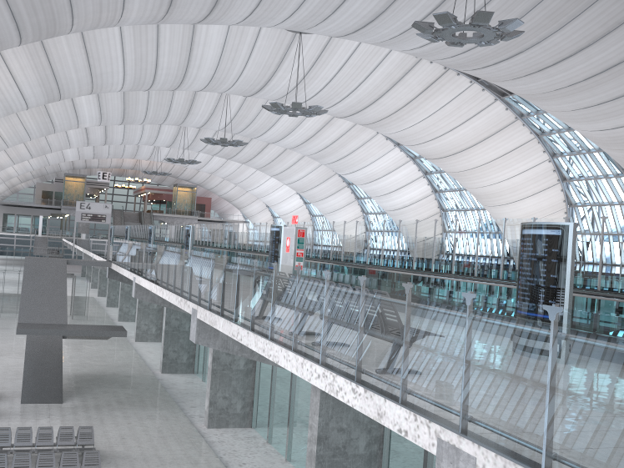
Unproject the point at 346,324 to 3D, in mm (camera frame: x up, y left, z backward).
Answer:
(-940, -357, -7657)

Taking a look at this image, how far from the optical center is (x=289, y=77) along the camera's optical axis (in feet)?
163

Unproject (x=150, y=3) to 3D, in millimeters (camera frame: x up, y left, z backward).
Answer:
(9548, 6696, -30570)

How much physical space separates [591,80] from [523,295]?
99.1 ft

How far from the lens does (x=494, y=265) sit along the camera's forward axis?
52.6 ft

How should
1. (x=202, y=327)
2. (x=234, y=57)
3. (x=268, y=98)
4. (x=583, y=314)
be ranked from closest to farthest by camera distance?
1. (x=583, y=314)
2. (x=202, y=327)
3. (x=234, y=57)
4. (x=268, y=98)

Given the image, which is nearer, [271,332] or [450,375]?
[450,375]

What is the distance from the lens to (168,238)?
55.7 m

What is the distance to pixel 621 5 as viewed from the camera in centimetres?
3252

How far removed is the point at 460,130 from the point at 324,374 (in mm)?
47549

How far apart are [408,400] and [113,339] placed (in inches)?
1556

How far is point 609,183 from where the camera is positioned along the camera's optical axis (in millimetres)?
51038

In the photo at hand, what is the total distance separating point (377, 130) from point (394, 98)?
6.91 m

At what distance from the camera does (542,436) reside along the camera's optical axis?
4.66m

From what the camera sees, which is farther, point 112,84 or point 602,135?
point 112,84

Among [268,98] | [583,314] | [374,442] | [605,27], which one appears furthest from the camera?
[268,98]

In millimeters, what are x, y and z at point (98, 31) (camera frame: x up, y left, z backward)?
(11580, 12227, -42066)

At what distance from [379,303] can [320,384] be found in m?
1.73

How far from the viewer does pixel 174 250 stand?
17.5m

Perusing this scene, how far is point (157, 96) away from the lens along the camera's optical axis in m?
62.8

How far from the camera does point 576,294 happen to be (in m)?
11.3

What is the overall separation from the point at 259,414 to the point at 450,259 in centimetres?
1041

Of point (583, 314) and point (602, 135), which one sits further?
point (602, 135)
